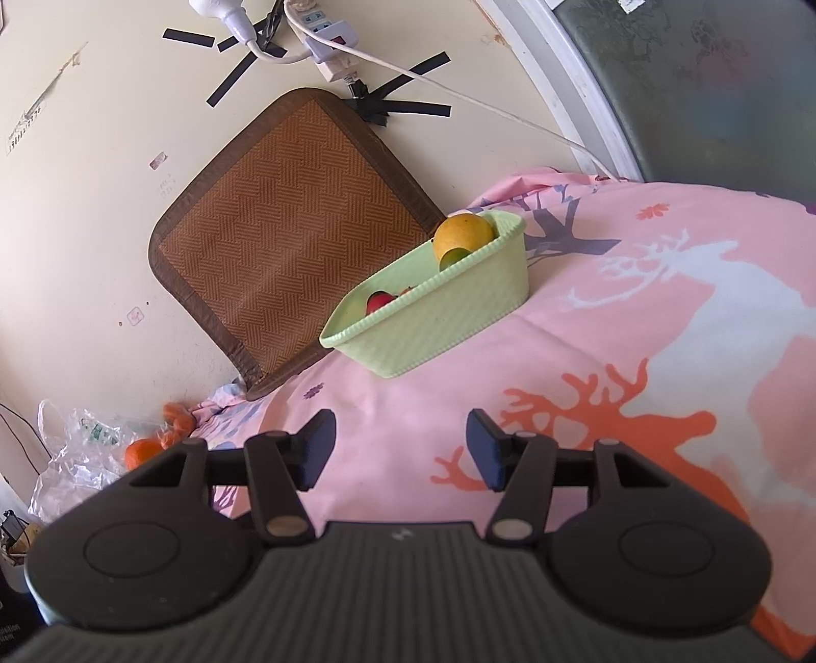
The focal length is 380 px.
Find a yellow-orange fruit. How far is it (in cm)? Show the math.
Pixel: (462, 231)
Endpoints: (432, 242), (492, 226)
Size in pixels = √((492 − 432)² + (242 − 226)²) = 62 px
Physical size ≈ 5.8 cm
Distance from the camera = focal length × physical size / size in pixels = 380 × 5.8 / 62 = 35.5 cm
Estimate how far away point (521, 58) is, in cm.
46.0
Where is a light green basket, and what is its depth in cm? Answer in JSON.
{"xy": [459, 316], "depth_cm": 25.8}
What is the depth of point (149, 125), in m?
0.45
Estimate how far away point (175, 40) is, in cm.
40.7
